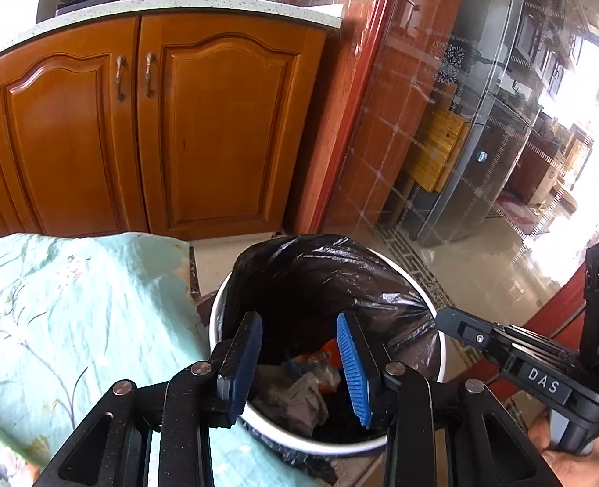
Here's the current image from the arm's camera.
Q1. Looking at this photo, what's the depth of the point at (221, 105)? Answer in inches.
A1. 23.1

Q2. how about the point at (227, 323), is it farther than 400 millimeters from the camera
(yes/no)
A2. no

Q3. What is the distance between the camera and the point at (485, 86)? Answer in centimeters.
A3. 29.0

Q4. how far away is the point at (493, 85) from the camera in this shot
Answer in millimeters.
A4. 277

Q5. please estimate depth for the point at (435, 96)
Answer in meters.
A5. 0.383

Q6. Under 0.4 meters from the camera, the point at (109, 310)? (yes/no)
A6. yes

